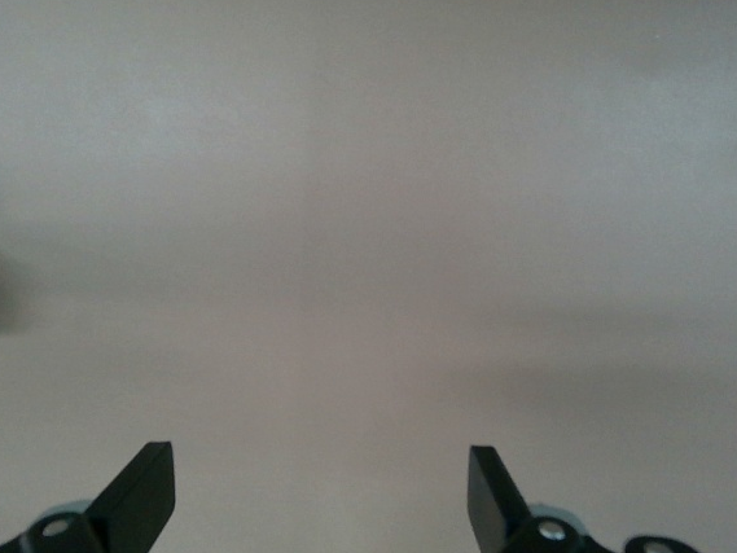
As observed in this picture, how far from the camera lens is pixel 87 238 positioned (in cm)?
56.5

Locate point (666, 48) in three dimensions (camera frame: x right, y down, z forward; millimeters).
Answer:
(306, -234, 515)

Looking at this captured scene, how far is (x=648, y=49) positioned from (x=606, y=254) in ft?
0.703

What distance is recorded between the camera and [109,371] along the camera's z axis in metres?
0.593

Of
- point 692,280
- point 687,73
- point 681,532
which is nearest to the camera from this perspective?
point 687,73

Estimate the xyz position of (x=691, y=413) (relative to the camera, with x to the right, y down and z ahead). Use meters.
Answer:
(0.373, 0.159, 0.582)

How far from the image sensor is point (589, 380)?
57.8cm

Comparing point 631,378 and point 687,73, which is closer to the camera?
point 687,73

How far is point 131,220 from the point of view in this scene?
560 mm

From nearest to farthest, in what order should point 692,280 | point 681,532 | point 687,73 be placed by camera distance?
point 687,73 → point 692,280 → point 681,532

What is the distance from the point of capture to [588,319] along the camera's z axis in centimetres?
56.6

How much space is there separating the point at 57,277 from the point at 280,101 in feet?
1.085

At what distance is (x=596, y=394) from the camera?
0.581 m

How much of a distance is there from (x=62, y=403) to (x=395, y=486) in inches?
16.48

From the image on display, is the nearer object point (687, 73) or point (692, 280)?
point (687, 73)

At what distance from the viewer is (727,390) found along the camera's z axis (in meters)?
0.576

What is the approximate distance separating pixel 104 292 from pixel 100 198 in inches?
4.24

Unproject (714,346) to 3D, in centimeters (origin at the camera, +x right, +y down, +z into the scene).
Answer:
(39.0, 7.9, 56.7)

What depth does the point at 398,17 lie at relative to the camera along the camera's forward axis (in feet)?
1.694

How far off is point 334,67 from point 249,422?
0.417 metres

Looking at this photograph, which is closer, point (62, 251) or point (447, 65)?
point (447, 65)

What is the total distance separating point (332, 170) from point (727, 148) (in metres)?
0.419

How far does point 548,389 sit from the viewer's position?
1.907 ft
